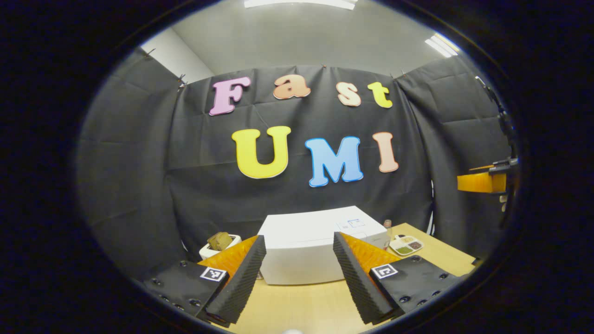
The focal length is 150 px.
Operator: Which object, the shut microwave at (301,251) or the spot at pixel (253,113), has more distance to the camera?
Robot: The spot at pixel (253,113)
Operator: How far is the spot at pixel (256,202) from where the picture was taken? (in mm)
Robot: About 804 mm
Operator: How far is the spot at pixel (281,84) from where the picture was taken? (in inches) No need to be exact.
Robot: About 36 in
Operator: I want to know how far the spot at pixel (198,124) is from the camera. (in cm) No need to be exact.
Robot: About 79 cm
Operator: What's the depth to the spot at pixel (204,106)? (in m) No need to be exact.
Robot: About 0.81 m
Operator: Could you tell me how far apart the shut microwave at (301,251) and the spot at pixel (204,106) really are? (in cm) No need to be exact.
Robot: About 111 cm
